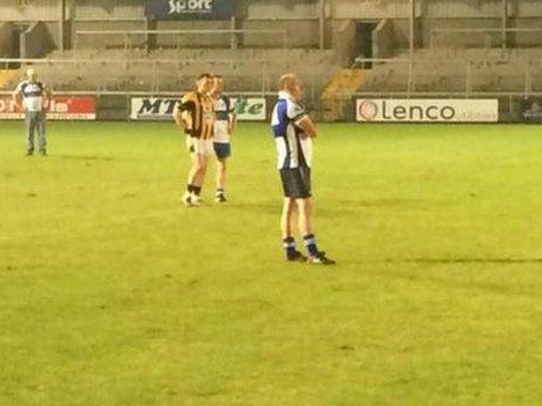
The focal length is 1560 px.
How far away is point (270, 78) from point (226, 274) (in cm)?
4975

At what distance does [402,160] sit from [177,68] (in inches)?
1257

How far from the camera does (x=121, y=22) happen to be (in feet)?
238

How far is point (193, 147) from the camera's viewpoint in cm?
2553

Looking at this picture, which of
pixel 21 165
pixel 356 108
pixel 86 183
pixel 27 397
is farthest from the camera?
pixel 356 108

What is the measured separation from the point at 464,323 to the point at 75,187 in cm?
1617

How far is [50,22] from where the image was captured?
73.1 m

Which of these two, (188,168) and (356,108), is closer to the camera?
(188,168)

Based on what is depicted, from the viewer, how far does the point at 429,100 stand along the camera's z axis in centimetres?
5911

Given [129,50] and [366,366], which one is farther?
[129,50]

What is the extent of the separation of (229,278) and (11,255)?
3.29 meters

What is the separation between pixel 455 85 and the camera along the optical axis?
6317 centimetres

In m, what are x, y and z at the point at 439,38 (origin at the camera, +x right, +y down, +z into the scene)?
(7.32, -7.15, 68.01)

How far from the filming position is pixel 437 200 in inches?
1015

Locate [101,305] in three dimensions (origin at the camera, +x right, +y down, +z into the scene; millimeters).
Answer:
(-1558, 947, 14319)

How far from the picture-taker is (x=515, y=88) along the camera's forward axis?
61611mm

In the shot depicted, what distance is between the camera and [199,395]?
10462 millimetres

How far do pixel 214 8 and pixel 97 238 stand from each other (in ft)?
167

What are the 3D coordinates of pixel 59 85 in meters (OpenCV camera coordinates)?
(-9.18, -5.13, 67.67)

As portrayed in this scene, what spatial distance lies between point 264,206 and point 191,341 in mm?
12434

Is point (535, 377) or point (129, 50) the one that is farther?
point (129, 50)

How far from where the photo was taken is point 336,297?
49.0 feet

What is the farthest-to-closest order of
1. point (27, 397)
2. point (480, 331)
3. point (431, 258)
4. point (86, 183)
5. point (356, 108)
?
point (356, 108), point (86, 183), point (431, 258), point (480, 331), point (27, 397)
